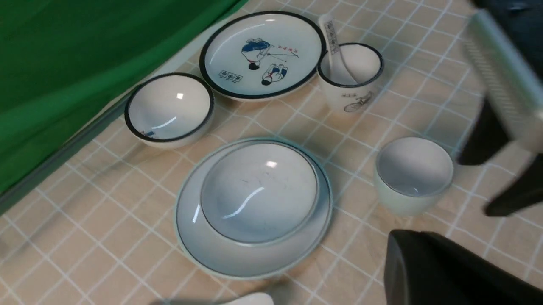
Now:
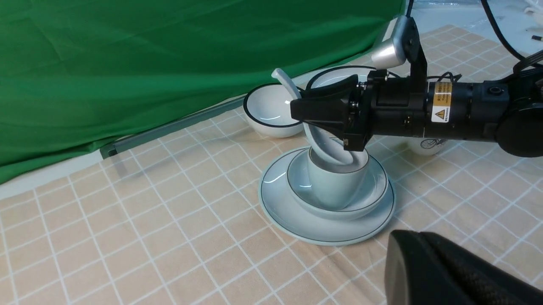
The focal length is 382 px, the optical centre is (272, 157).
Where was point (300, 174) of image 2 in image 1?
[219, 195]
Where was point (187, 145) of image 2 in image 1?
[74, 185]
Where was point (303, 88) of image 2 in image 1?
[196, 63]
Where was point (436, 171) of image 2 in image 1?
[366, 133]
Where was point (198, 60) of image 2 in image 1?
[48, 74]
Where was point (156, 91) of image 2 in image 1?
[9, 131]
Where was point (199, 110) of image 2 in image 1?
[77, 130]
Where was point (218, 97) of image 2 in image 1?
[96, 107]
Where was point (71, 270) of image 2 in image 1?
out of view
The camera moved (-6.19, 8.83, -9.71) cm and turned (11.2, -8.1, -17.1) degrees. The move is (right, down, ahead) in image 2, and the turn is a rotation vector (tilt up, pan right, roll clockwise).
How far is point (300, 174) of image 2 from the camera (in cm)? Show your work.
Match in image 1: (219, 195)
Lens distortion: small
With the camera's turn undone = (219, 195) rotated by (-11.2, 8.1, 17.1) degrees = (251, 261)
Parallax in y = 261 - 174 = 87 px
Pixels from centre = 261 - 157 = 104 px
Depth = (focal length * move down - pixels from centre * move ahead) / parallax = (382 * 8.83 - 104 * (-9.71)) / 87 = (3373.06 - (-1009.84)) / 87 = 4382.9 / 87 = 50.4 cm
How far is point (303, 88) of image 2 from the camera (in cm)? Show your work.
Match in image 1: (196, 63)
Lens distortion: small
With the camera's turn undone = (196, 63) rotated by (-11.2, 8.1, 17.1) degrees = (270, 130)
Parallax in y = 130 - 88 = 42 px
Pixels from centre = 130 - 157 = -27 px
Depth = (focal length * move down - pixels from centre * move ahead) / parallax = (382 * 8.83 - (-27) * (-9.71)) / 42 = (3373.06 - 262.17) / 42 = 3110.89 / 42 = 74.1 cm
